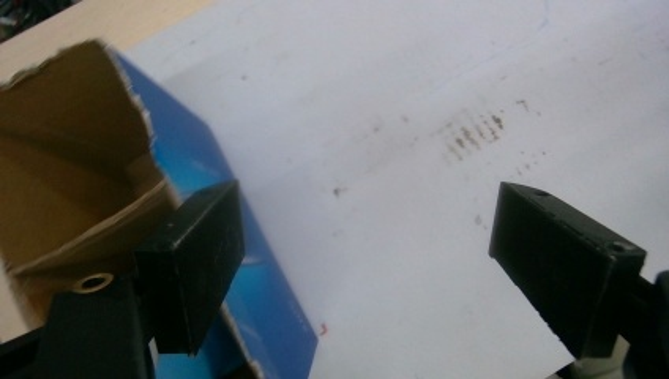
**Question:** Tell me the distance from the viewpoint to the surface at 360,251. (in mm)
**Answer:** Approximately 339 mm

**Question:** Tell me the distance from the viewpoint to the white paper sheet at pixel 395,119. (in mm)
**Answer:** Approximately 351 mm

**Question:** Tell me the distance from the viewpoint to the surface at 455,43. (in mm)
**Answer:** Approximately 358 mm

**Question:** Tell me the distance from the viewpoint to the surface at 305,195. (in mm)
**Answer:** Approximately 345 mm

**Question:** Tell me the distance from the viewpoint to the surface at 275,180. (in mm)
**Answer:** Approximately 347 mm

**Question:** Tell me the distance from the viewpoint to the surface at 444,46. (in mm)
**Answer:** Approximately 358 mm

